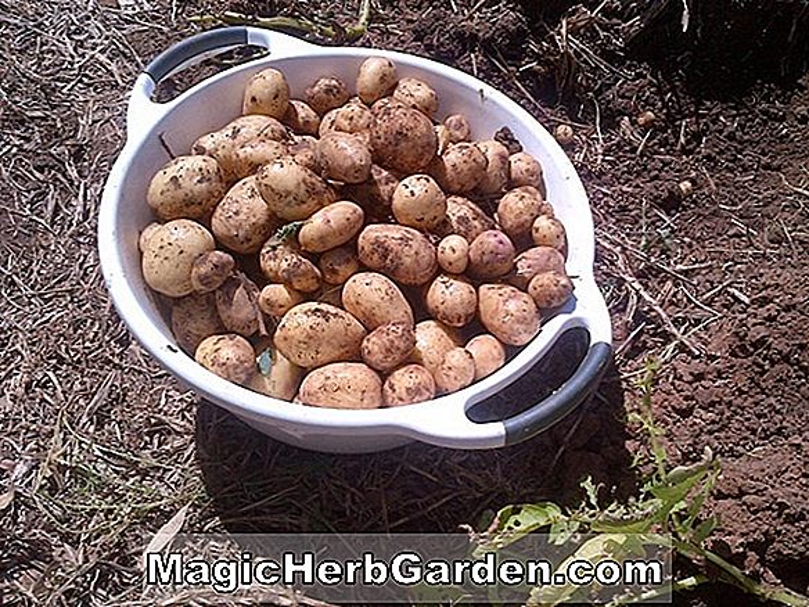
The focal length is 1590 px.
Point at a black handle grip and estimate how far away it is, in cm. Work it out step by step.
Position in the image: (561, 397)
Edge pixels: (506, 444), (611, 352)
Span in pixels = √((611 − 506)² + (444 − 352)²) = 140 px
Real span ≈ 10.2 cm
Distance = focal length × real span ÷ span in pixels = 1590 × 10.2 ÷ 140 = 115.8 cm
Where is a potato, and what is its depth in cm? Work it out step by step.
Position in the image: (319, 336)
Edge pixels: (276, 333), (365, 337)
Span in pixels = √((365 − 276)² + (337 − 333)²) = 89 px
Real span ≈ 6.7 cm
Distance = focal length × real span ÷ span in pixels = 1590 × 6.7 ÷ 89 = 119.7 cm
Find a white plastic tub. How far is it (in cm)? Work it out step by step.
Position in the image: (310, 419)
Edge pixels: (128, 128), (593, 385)
Span in pixels = √((593 − 128)² + (385 − 128)²) = 531 px
Real span ≈ 41.5 cm
Distance = focal length × real span ÷ span in pixels = 1590 × 41.5 ÷ 531 = 124.3 cm
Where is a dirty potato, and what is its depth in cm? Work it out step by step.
Position in the image: (342, 387)
Edge pixels: (301, 387), (381, 387)
Span in pixels = 381 − 301 = 80 px
Real span ≈ 6.0 cm
Distance = focal length × real span ÷ span in pixels = 1590 × 6.0 ÷ 80 = 119.2 cm
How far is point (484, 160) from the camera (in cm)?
127.4
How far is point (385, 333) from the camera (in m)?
1.194
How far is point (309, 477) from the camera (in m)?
1.328
